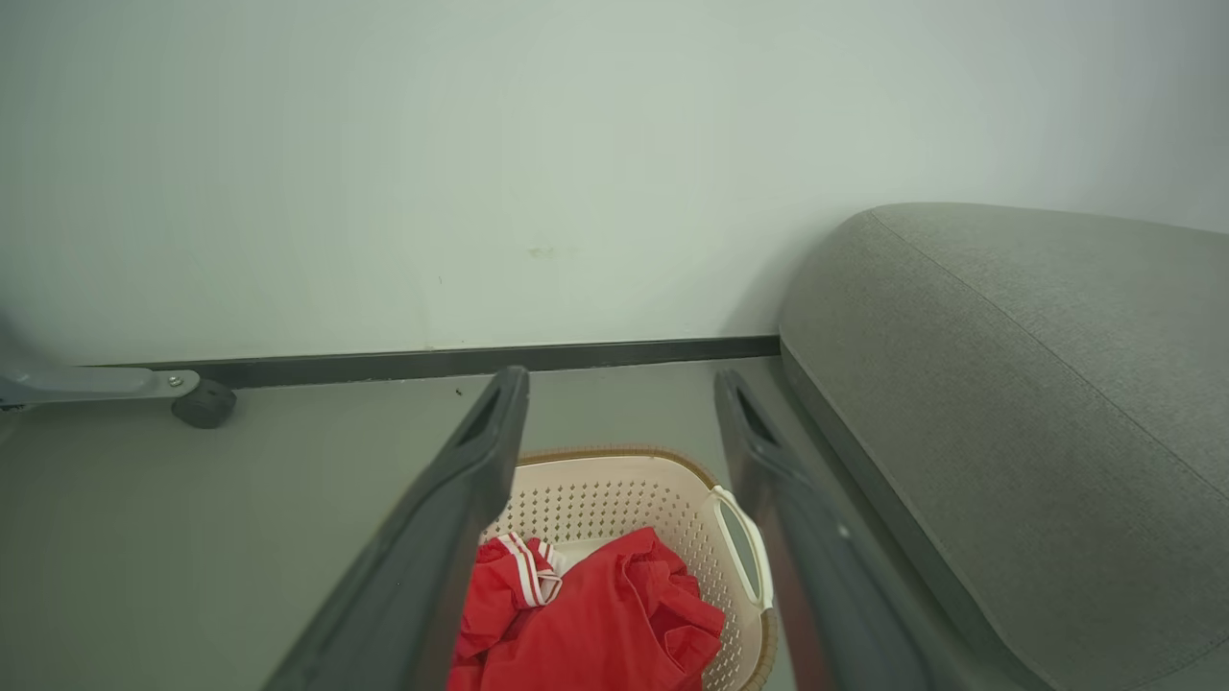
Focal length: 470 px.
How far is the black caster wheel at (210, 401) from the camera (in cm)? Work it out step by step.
True span ≈ 6.5 cm
Edge pixels: (185, 422), (228, 388)
Apparent span = sqrt((228 - 185)^2 + (422 - 388)^2) = 55 px
Depth = focal length * true span / apparent span = 470 * 6.5 / 55 = 55.5 cm
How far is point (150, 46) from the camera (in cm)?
36.4
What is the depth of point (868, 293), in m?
0.549
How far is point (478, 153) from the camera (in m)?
0.494
